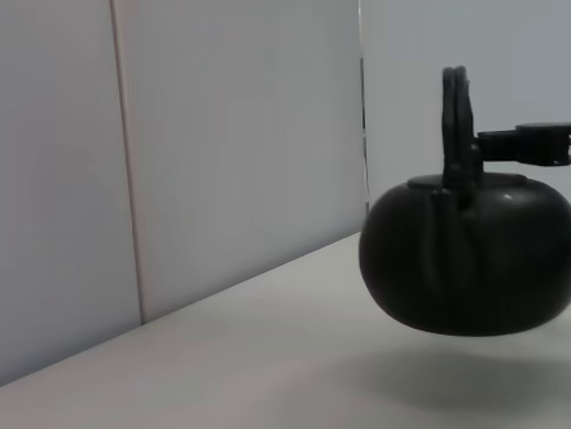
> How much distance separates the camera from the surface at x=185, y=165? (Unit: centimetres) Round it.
The camera is 69 cm from the surface at x=185, y=165.
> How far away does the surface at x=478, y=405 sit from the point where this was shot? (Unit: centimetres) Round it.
46 cm or so.
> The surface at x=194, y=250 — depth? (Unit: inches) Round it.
Approximately 28 in.
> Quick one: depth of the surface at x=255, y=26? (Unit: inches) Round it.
Approximately 30 in.
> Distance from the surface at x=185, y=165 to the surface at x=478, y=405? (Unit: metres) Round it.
Straight line: 0.34 m.
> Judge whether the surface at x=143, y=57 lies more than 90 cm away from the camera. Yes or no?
no
